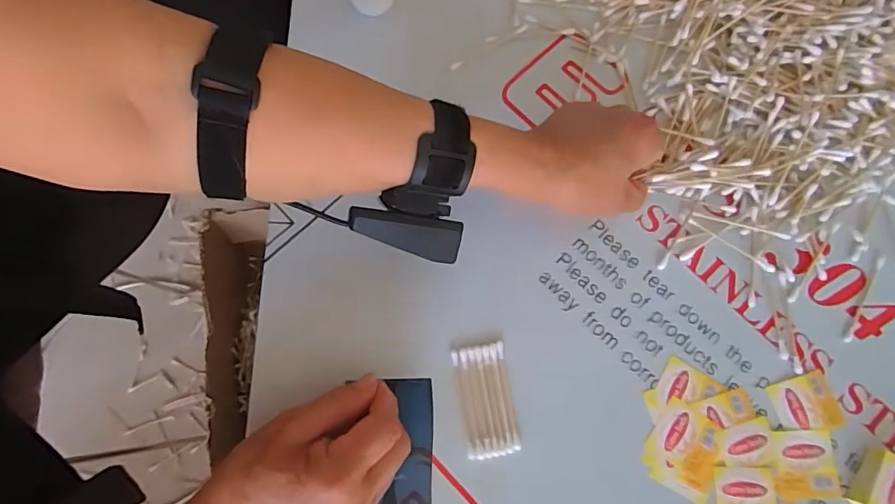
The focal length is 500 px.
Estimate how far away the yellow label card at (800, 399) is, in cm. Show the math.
Opposite edges: (776, 416), (834, 393)
Real size ≈ 4.2 cm
Size in pixels = √((834 - 776)² + (416 - 393)²) = 62 px
Depth = focal length · real size / size in pixels = 500 · 4.2 / 62 = 33.9 cm
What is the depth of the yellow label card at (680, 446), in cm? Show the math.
Opposite edges: (680, 401), (680, 495)
Real size ≈ 6.3 cm
Size in pixels = 495 - 401 = 94 px
Depth = focal length · real size / size in pixels = 500 · 6.3 / 94 = 33.5 cm
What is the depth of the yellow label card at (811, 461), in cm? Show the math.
Opposite edges: (806, 430), (806, 499)
Real size ≈ 4.7 cm
Size in pixels = 499 - 430 = 69 px
Depth = focal length · real size / size in pixels = 500 · 4.7 / 69 = 34.1 cm
